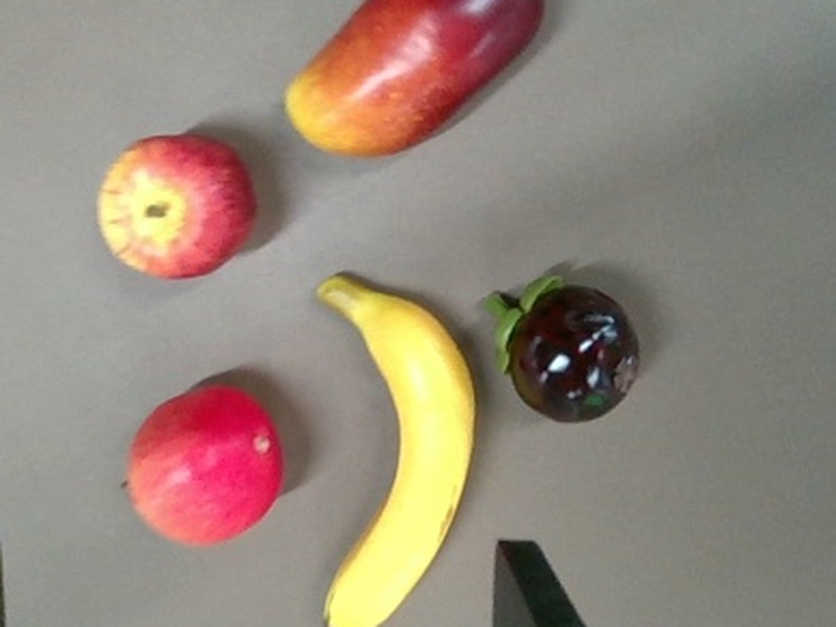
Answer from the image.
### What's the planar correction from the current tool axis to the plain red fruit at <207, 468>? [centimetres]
Move 3.4 centimetres to the left and 5.3 centimetres down.

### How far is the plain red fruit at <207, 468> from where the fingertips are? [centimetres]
Around 23.6 centimetres, I'd say.

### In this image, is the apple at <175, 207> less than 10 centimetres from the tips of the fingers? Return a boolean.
false

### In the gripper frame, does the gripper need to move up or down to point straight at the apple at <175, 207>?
In the gripper's own frame, the vertical direction toward the apple at <175, 207> is up.

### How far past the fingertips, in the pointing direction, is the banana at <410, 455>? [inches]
Approximately 9.2 inches.

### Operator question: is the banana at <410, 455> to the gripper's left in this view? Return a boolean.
false

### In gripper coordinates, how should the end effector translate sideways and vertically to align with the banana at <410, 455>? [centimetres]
To line the gripper up with the banana at <410, 455> in its own frame, it should move 6.3 centimetres to the right and 4.9 centimetres down.

